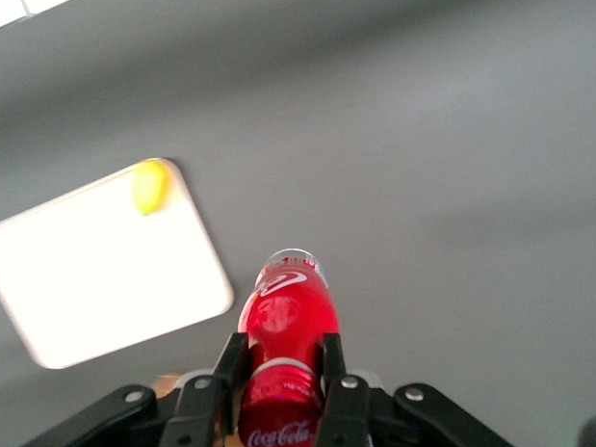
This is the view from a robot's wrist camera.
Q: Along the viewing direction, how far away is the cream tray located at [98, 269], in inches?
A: About 23.7 in.
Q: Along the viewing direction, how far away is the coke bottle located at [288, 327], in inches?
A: About 5.8 in.
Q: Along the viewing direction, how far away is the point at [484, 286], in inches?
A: About 22.0 in.
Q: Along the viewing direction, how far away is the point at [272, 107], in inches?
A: About 20.9 in.
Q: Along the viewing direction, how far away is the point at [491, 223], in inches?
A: About 21.2 in.
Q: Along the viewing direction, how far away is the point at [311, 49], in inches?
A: About 20.1 in.
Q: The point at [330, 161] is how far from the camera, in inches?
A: It's 21.2 in away.
